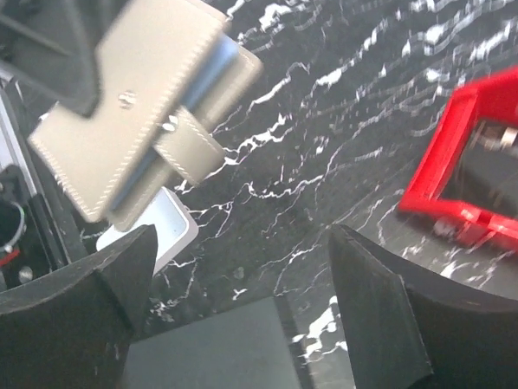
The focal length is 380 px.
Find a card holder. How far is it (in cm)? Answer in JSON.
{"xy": [165, 31], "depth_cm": 16.1}
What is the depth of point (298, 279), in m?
0.348
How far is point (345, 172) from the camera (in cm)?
36.5
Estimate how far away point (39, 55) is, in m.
0.195
